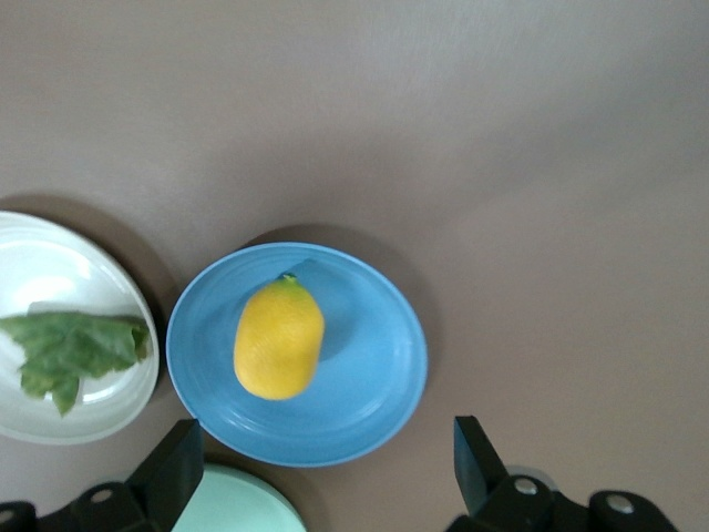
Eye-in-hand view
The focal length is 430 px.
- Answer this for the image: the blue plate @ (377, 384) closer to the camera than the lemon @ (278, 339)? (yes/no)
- No.
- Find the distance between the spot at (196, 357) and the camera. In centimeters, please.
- About 35.1 cm.
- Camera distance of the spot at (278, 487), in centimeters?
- About 41.4 cm.
